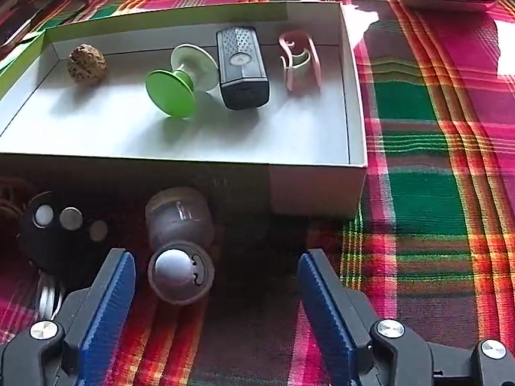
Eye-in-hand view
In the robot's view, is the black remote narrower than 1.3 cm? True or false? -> false
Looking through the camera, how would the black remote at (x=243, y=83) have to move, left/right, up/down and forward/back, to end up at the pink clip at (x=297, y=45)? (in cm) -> 4 cm to the right; 3 cm up; 3 cm forward
